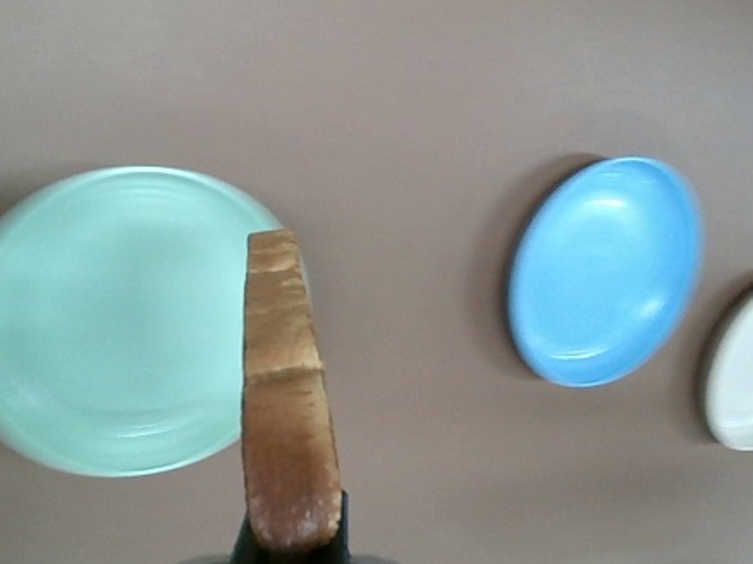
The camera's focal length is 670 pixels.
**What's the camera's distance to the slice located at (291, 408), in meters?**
0.132 m

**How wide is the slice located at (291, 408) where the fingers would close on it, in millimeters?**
17 mm

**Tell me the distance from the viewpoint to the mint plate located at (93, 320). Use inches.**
16.2 in

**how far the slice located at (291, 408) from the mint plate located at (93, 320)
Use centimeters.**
31.4 cm

